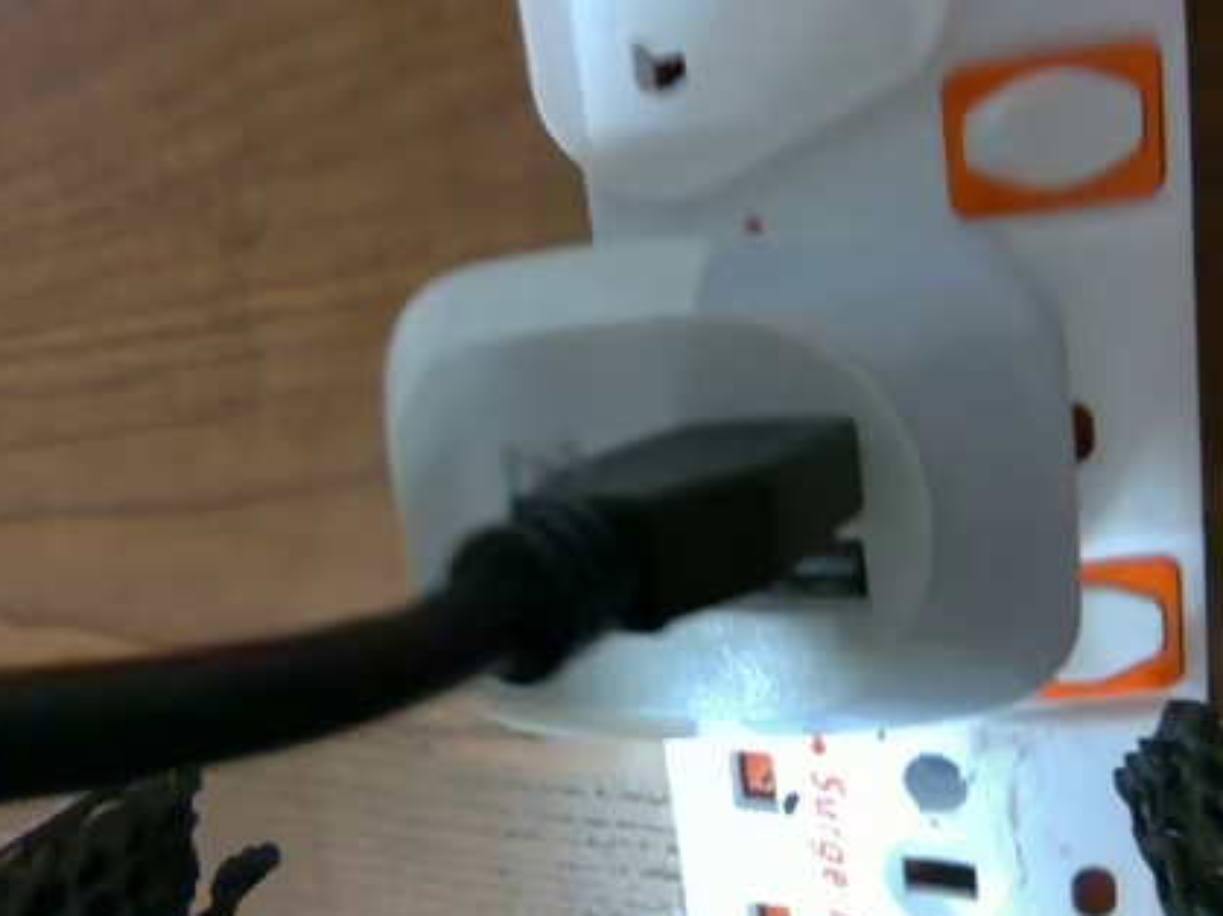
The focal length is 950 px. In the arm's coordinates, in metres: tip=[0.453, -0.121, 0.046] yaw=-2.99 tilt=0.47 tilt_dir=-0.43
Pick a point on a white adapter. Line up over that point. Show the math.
White adapter: at (570, 348)
Going straight down, the gripper lands at: (774, 640)
Offset right in the image ≈ -0.003 m
Offset up in the image ≈ 0.047 m
Image right, in the arm's axes = (cos(yaw), sin(yaw)) = (cos(-2.99), sin(-2.99)) = (-0.989, -0.151)
Image up, in the arm's axes = (-sin(yaw), cos(yaw)) = (0.151, -0.989)
Move = offset right × image right + offset up × image up = -0.003 × (-0.989, -0.151) + 0.047 × (0.151, -0.989) = (0.010, -0.046) m
New position = tip + move = (0.453, -0.121) + (0.010, -0.046) = (0.463, -0.167) m
Length of the move = √(0.010² + (-0.046)²) = 0.047 m
Lined up already (within 0.02 m)? 0.047 ≥ 0.02, so no
